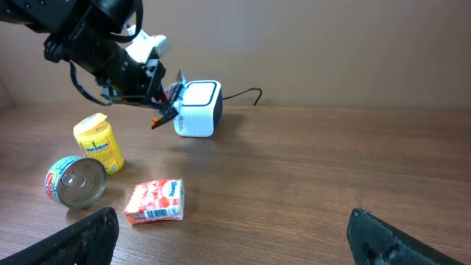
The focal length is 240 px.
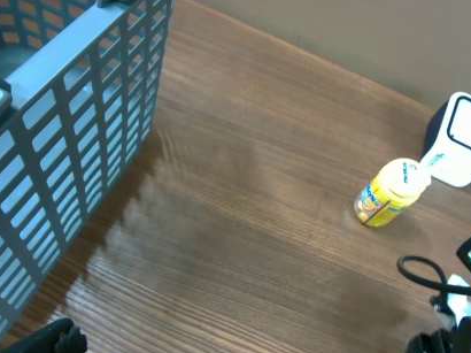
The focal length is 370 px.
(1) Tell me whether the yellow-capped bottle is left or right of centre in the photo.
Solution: right
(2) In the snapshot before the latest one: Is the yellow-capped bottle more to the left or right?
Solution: left
